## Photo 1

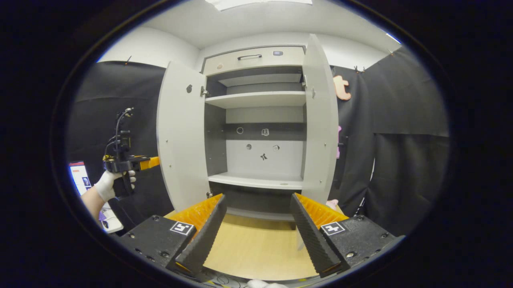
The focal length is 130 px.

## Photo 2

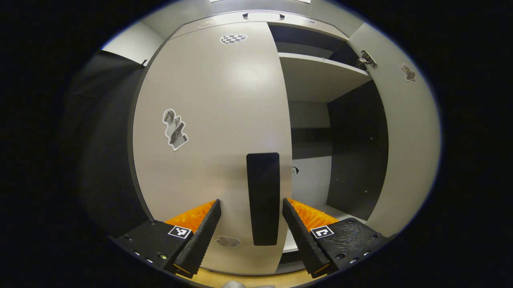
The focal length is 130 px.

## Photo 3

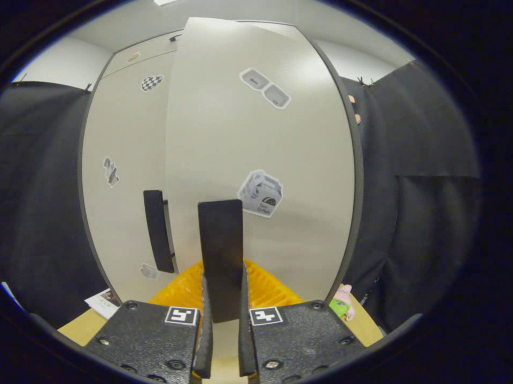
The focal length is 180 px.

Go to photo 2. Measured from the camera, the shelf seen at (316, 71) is 8.2 inches away.
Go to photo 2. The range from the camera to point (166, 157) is 6.0 inches.
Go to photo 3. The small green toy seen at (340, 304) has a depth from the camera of 18.3 inches.
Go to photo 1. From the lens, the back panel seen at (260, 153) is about 33.7 inches away.
